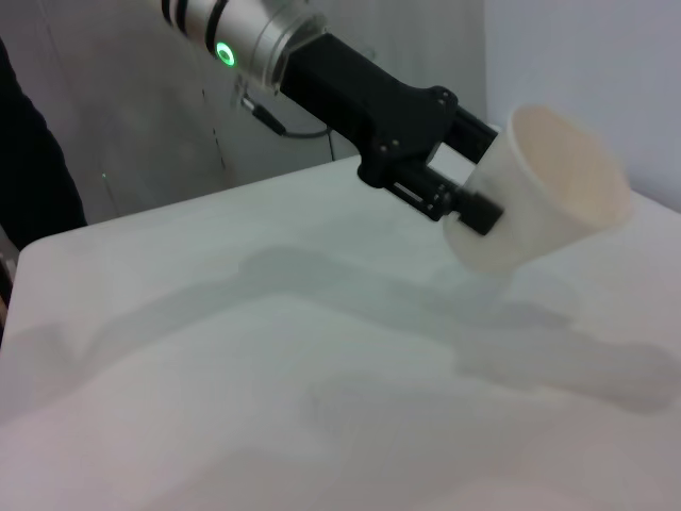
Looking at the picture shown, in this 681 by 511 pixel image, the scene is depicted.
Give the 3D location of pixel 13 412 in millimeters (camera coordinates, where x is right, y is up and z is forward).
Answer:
(-240, -111, 466)

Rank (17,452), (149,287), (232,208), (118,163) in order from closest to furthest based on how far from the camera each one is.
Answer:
1. (17,452)
2. (149,287)
3. (232,208)
4. (118,163)

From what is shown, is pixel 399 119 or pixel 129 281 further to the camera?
pixel 129 281

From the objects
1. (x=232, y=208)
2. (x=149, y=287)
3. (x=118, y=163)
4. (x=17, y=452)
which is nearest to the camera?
(x=17, y=452)

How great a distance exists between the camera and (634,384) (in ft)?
1.362

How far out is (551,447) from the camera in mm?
380

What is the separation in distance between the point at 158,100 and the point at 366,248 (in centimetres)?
92.8

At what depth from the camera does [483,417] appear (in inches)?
15.98

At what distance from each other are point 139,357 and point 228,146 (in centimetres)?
98.9

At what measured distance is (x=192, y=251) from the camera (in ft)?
2.106

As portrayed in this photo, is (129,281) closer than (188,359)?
No

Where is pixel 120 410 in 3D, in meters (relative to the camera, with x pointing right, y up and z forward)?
(-0.159, -0.107, 0.454)

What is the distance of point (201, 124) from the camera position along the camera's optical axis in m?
1.402

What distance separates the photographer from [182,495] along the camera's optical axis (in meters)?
0.383

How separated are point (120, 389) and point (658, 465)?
35.7cm

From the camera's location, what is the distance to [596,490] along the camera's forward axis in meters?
0.352

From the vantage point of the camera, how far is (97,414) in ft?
1.485

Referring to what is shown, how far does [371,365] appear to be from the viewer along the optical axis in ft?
1.513

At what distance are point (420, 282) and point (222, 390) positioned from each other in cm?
18.9

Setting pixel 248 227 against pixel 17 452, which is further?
pixel 248 227

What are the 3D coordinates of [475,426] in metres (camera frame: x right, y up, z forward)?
(0.079, -0.105, 0.401)

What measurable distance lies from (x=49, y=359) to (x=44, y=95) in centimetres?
96.8

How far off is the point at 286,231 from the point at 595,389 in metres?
0.342
